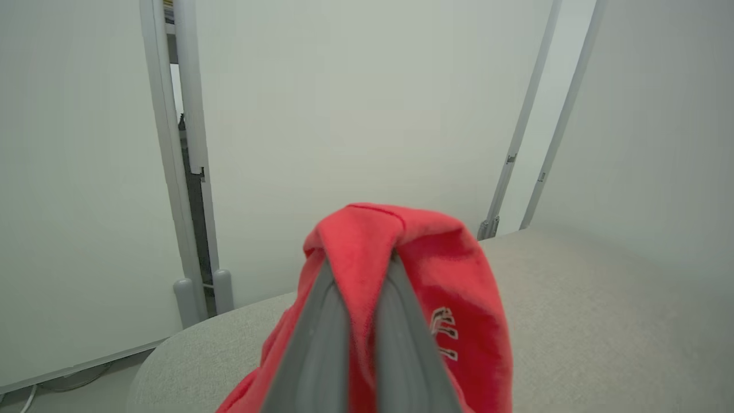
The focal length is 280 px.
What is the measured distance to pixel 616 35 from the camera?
735 millimetres

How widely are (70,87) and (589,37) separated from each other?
1231 millimetres

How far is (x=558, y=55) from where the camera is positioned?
0.873 m

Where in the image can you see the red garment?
(367, 241)

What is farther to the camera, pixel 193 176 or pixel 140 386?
pixel 193 176

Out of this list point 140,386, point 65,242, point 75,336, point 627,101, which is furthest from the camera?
point 627,101

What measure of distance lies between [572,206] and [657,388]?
0.688 metres

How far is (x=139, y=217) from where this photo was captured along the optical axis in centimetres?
52.9

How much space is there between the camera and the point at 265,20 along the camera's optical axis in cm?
49.8

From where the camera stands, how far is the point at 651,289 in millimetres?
580

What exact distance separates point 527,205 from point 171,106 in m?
1.175

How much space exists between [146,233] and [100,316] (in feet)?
0.706

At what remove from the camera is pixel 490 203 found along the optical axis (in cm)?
115.6

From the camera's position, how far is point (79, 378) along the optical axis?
608mm

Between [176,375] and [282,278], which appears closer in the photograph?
[176,375]

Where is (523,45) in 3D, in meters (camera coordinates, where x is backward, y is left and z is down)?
(-0.845, -0.495, -0.497)

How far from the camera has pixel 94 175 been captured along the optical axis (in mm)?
465

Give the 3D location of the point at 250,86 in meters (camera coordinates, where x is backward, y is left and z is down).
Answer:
(-0.534, 0.219, -0.229)
